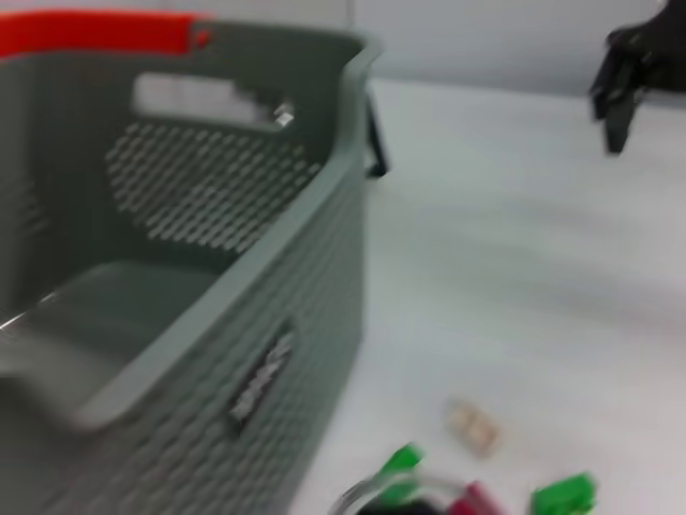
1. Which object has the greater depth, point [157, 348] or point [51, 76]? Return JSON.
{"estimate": "point [51, 76]"}
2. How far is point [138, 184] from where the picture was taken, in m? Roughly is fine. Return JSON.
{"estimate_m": 0.46}
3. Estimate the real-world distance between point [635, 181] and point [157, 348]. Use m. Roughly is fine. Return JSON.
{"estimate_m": 0.56}
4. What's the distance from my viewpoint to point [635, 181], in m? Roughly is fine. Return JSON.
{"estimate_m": 0.62}
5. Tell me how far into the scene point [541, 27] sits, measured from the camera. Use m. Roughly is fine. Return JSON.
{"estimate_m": 0.84}
